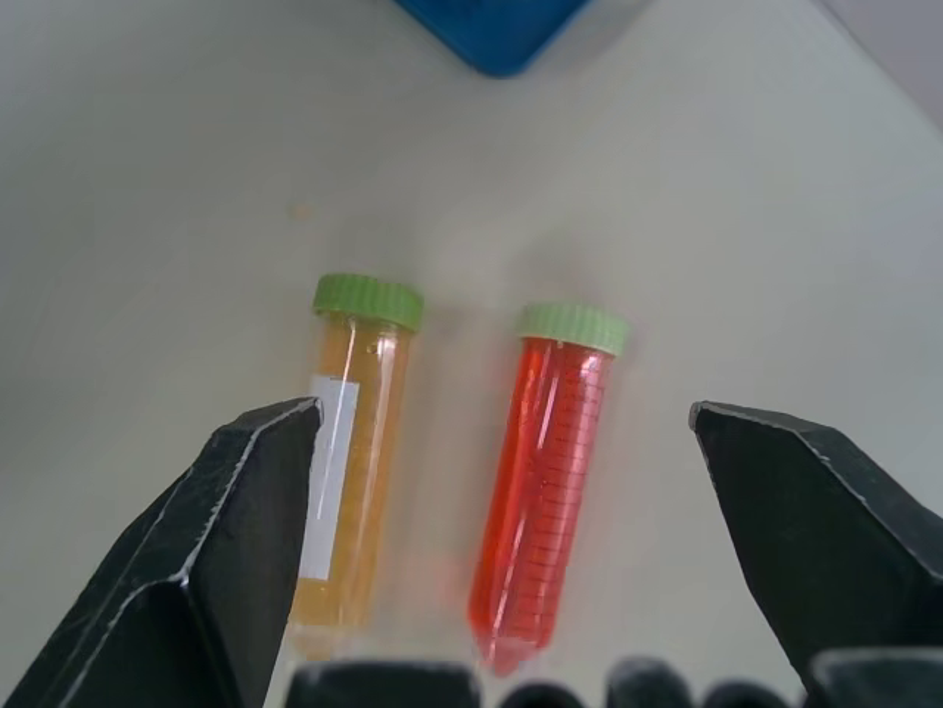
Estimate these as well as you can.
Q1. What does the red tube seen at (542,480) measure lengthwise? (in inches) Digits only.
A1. 4.7

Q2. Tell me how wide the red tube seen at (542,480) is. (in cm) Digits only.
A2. 2.9

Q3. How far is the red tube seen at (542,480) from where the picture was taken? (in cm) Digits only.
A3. 18.1

